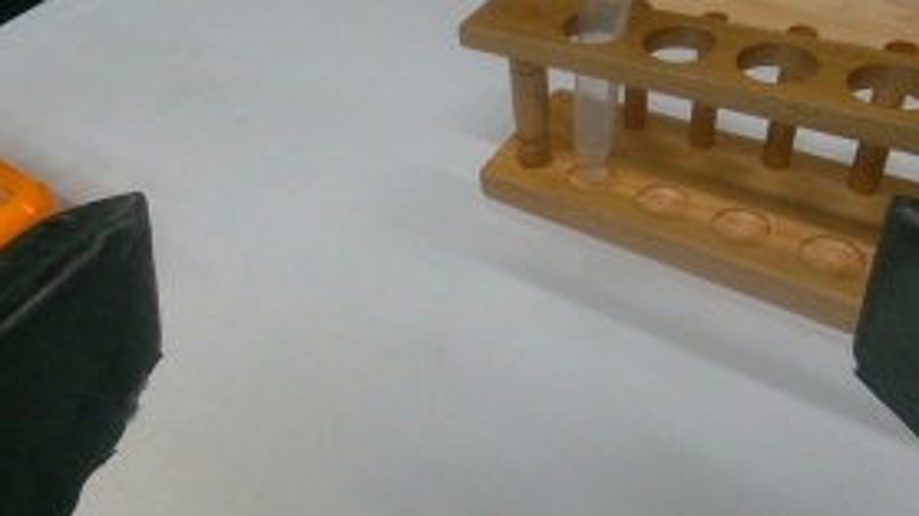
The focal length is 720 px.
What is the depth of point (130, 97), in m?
0.434
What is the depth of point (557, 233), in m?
0.292
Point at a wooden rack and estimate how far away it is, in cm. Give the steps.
Location: (752, 210)
Endpoints: (774, 298), (814, 33)
Size in the image = sqrt((814 - 774)^2 + (298 - 33)^2) = 268 px
True size: about 8.9 cm
Distance from the camera = focal length * true size / size in the image = 720 * 8.9 / 268 = 23.9 cm
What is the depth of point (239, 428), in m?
0.248
